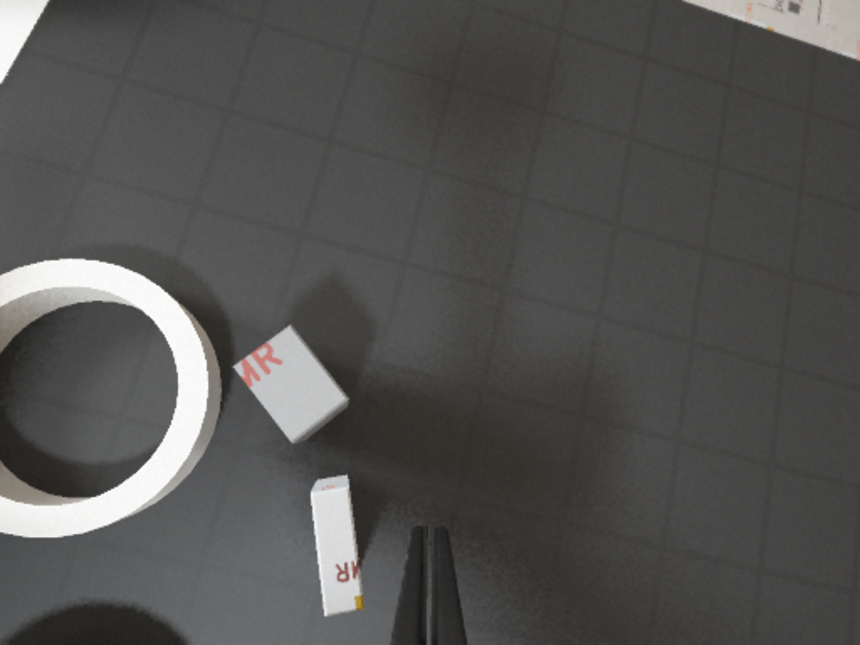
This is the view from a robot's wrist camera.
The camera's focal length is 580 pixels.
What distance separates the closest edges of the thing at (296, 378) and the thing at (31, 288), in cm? 1.5
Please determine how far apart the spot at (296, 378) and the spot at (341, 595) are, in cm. 6.7
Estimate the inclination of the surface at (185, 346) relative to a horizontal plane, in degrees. 0
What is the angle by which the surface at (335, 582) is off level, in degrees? 0
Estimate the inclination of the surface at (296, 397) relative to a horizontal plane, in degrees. 0
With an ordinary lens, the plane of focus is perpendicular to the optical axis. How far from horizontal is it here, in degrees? 14
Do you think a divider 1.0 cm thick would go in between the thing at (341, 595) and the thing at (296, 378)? yes
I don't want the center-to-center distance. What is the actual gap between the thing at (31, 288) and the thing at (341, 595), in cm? 4.5
